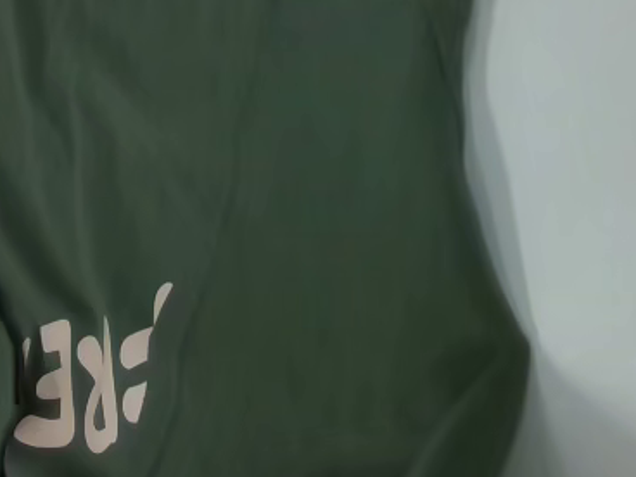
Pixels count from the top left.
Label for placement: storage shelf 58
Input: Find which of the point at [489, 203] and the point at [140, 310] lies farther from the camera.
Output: the point at [140, 310]
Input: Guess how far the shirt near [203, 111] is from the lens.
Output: 15 in
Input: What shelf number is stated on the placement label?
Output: The placement label states shelf number 58.
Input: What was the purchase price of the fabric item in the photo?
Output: The photo cannot tell.
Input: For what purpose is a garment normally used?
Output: A garment is normally worn to cover the body.
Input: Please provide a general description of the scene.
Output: A piece of dark green fabric, which appears to be a garment, covers most of the view and shows soft folds. Pale pinkish lettering or shapes are printed near its lower left. A plain, pale surface is visible along the right side.
